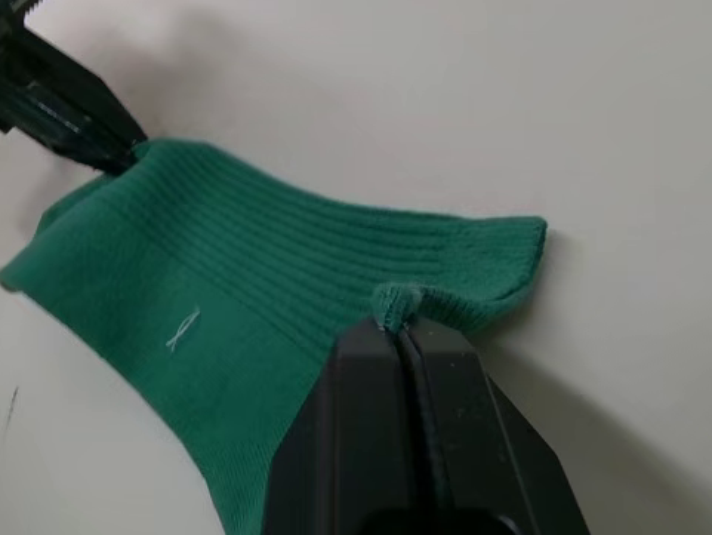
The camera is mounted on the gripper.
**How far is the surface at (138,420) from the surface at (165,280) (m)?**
About 0.042 m

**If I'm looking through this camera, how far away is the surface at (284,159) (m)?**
About 0.190 m

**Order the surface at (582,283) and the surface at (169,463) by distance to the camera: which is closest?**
The surface at (582,283)

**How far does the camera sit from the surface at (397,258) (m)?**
About 0.141 m

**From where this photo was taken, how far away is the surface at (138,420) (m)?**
About 0.168 m

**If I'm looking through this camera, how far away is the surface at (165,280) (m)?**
About 0.178 m

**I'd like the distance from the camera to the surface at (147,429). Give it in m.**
About 0.165 m

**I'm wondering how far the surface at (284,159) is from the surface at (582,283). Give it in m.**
About 0.105 m

